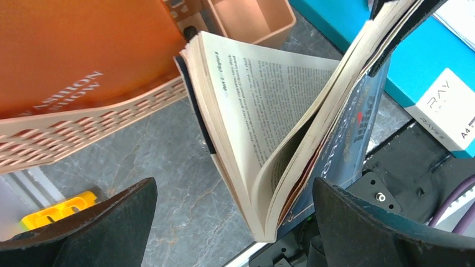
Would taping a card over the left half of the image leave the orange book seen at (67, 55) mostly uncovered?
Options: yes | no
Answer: no
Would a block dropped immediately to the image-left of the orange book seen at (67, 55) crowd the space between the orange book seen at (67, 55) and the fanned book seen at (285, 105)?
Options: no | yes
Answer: no
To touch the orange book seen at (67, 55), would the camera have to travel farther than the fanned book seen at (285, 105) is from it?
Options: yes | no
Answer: no
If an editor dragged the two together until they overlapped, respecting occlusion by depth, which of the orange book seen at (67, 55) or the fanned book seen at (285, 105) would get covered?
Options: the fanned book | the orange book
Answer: the fanned book
